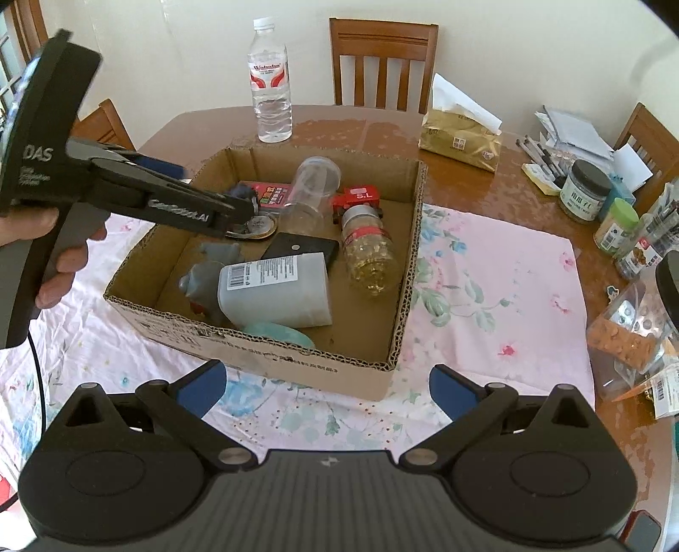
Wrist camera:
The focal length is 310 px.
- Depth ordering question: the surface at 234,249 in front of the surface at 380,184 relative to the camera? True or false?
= True
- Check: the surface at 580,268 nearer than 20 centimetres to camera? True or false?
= False
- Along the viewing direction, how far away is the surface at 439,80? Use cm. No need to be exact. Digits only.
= 38
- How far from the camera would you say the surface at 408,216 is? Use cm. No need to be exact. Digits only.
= 35
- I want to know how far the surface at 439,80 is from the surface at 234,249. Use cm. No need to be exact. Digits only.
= 39
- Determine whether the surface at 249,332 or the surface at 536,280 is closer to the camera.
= surface at 249,332
